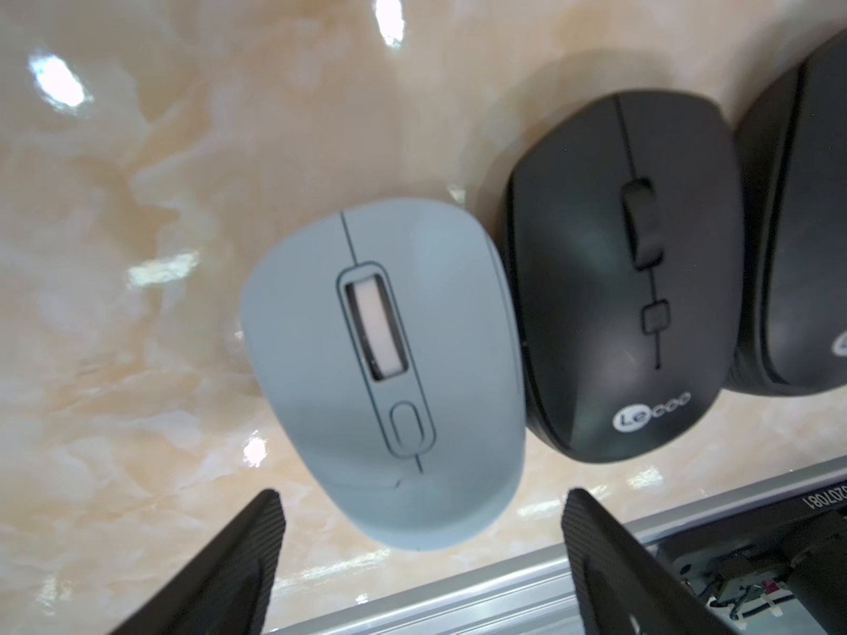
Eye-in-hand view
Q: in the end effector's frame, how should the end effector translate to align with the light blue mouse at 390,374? left 0.007 m, up 0.045 m
